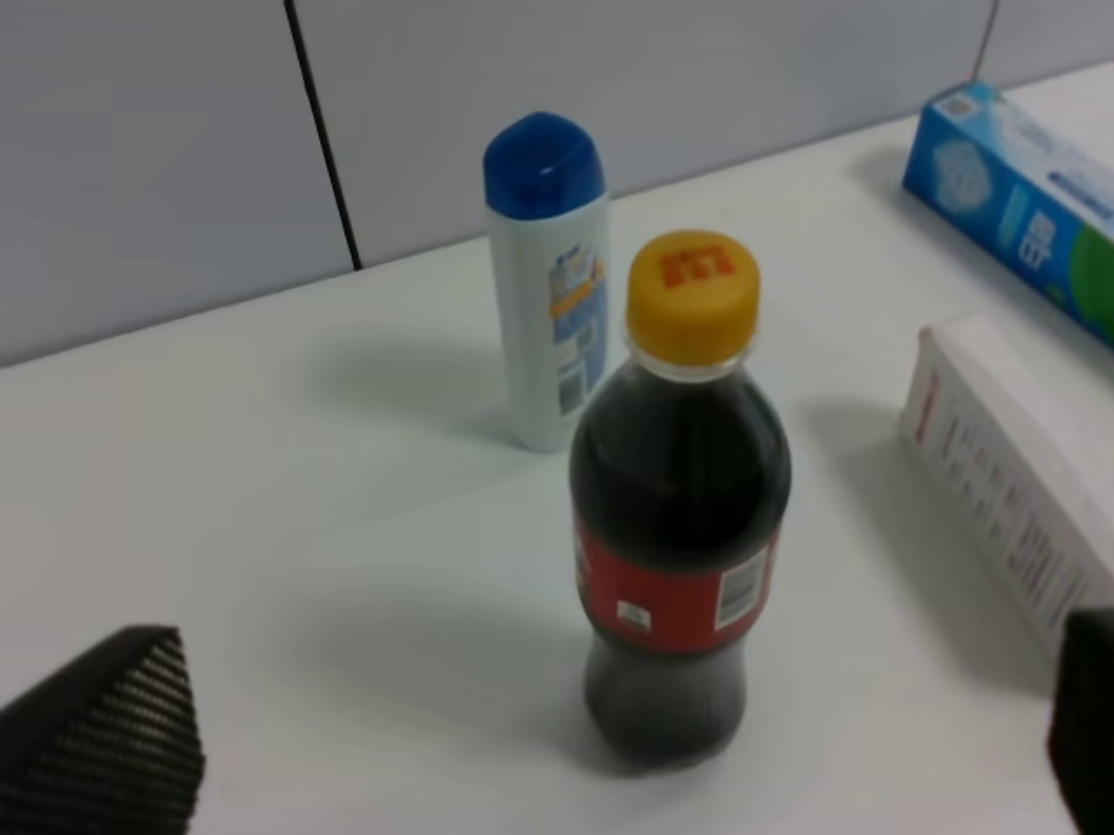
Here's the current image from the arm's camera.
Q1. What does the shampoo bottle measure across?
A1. 44 millimetres

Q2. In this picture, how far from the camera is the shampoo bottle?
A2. 393 millimetres

